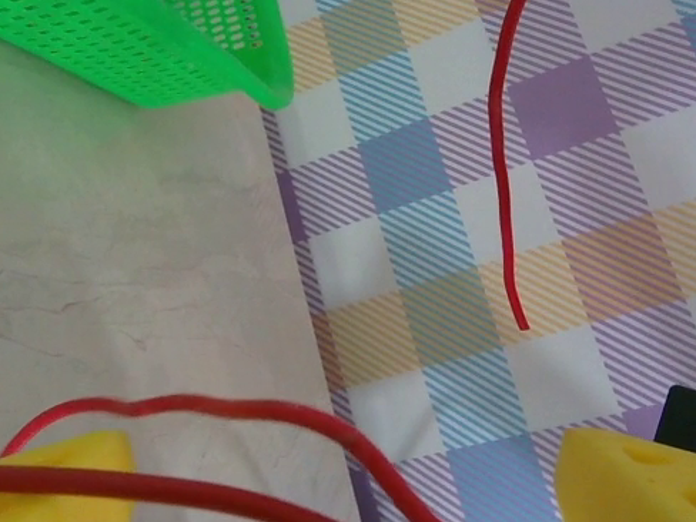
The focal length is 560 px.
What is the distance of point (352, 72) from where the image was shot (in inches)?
25.92

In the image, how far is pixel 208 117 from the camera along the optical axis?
1.547 feet

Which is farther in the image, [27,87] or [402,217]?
[402,217]

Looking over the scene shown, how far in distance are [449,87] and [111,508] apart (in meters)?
0.60

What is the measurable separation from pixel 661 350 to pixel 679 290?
0.06m

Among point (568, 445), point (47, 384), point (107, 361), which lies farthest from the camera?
point (107, 361)

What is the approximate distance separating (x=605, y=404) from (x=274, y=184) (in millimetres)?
392

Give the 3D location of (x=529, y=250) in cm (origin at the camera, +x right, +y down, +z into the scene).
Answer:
(18.8, -1.1, 58.1)

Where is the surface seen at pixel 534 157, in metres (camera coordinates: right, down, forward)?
(0.196, -0.109, 0.588)

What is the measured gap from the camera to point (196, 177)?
422 mm

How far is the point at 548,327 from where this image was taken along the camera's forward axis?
569 millimetres

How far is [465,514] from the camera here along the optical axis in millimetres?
577

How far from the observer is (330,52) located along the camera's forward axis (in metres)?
0.67

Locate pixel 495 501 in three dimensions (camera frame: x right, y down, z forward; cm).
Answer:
(14.9, 24.2, 57.0)

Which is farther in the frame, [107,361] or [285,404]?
[285,404]

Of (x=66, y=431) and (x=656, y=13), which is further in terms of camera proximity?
(x=656, y=13)

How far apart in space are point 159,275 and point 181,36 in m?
0.15

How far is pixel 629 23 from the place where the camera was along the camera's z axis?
1.871ft

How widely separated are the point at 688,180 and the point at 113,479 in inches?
23.49

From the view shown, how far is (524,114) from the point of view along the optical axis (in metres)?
0.59

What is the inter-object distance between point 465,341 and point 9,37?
47.7 centimetres

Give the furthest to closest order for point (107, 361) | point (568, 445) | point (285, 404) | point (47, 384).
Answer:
1. point (285, 404)
2. point (107, 361)
3. point (47, 384)
4. point (568, 445)

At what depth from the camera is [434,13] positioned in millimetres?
635
